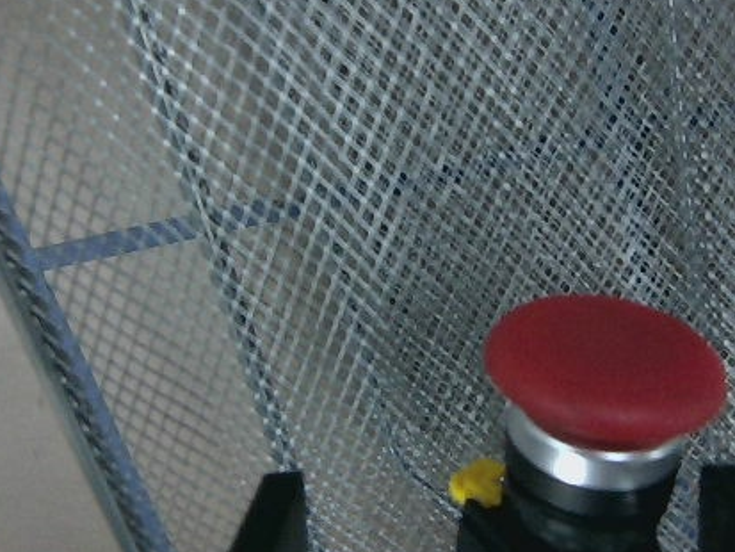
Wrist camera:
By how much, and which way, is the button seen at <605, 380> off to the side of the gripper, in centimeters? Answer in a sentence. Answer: The horizontal offset in the image from the tool tip to the button seen at <605, 380> is 2.7 cm to the right.
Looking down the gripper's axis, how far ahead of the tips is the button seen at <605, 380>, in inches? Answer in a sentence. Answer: The approach depth from the fingertips to the button seen at <605, 380> is about 1.3 in.
